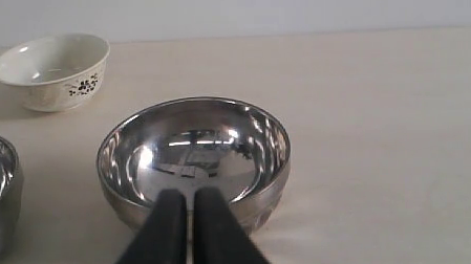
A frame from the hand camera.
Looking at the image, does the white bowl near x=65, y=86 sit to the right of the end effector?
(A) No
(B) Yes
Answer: (A) No
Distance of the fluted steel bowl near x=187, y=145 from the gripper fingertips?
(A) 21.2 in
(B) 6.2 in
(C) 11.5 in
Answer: (C) 11.5 in
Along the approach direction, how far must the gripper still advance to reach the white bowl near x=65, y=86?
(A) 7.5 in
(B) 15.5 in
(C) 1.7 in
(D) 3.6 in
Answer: (B) 15.5 in
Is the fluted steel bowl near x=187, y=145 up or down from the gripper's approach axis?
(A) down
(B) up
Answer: (A) down
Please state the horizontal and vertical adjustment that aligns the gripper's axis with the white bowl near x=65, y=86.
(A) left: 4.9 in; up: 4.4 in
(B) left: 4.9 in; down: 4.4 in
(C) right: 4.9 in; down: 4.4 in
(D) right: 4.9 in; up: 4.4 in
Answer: (B) left: 4.9 in; down: 4.4 in
